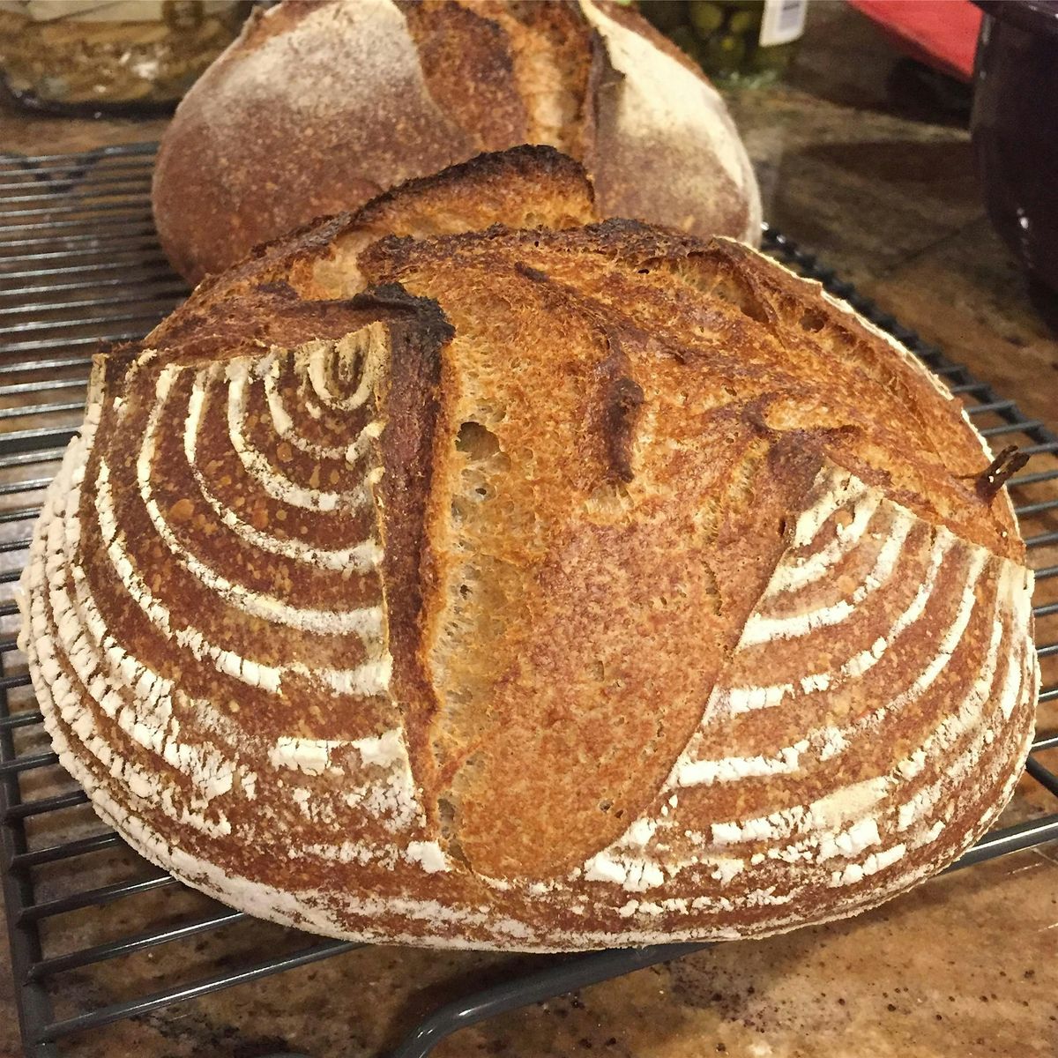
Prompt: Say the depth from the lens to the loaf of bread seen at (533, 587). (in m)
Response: The loaf of bread seen at (533, 587) sits about 0.352m away.

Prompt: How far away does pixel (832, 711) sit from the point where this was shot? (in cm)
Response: Estimated at 35.5cm.

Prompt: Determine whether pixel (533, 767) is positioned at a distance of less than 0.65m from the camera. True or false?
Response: true

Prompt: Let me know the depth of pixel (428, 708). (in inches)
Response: Pixel (428, 708) sits about 13.9in away.

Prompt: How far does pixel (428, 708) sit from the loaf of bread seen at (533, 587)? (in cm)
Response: About 3.6cm apart.

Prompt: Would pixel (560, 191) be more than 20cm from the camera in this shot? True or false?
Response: true

